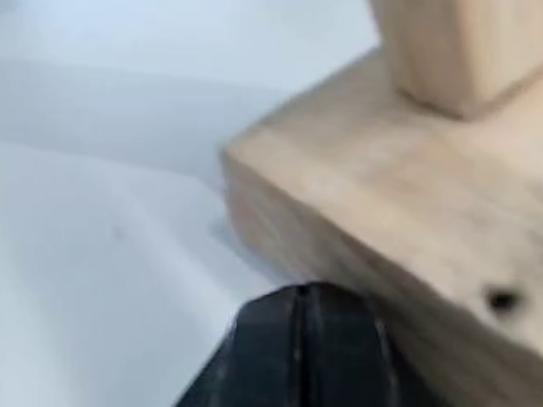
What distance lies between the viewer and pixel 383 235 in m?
0.077

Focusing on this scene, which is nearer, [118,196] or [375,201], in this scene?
[375,201]

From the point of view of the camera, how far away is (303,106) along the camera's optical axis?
0.359 ft

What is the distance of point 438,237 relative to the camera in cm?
7.5

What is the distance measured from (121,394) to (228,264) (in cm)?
3.5

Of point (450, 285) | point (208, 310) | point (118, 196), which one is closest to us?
point (450, 285)

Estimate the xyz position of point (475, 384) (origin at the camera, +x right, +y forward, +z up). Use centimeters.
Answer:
(3.0, 7.2, -2.6)

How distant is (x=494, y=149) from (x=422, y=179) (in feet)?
0.045

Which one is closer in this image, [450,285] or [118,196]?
[450,285]

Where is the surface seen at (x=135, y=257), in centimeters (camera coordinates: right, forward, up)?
(-3.1, 11.8, -1.3)

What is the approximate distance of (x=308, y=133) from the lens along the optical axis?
0.332 ft

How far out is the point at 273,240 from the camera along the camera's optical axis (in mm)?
104

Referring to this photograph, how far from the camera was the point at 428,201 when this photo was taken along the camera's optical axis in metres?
0.080

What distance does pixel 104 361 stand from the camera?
99 mm

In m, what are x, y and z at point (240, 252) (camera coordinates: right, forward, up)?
(-0.007, 0.115, -0.011)

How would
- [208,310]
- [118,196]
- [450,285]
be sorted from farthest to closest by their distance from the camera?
1. [118,196]
2. [208,310]
3. [450,285]

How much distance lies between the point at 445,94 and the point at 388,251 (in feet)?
0.118

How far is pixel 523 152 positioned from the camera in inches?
3.35

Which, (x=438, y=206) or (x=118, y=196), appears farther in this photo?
(x=118, y=196)

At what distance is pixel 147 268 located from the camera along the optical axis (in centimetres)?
11.5
